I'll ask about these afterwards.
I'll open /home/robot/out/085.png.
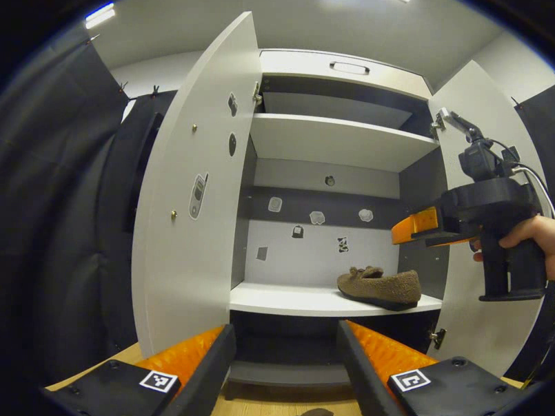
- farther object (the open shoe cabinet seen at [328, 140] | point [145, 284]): the open shoe cabinet seen at [328, 140]
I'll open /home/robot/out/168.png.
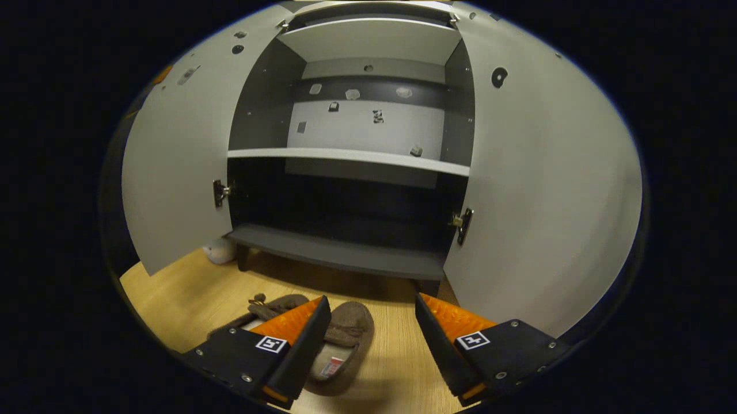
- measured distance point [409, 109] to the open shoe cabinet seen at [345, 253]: 499 mm
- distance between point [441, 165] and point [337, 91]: 483 mm
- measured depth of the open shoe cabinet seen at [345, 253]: 337 mm
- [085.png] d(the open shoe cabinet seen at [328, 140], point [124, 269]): 1066 mm
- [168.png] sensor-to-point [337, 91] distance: 471 mm
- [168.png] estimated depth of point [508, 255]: 133 mm
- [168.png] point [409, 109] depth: 479 mm
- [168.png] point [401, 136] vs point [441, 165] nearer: point [441, 165]
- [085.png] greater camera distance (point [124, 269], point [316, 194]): point [124, 269]
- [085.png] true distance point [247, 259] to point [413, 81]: 894 mm
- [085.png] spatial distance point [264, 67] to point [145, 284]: 698 mm
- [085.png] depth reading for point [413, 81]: 515 mm
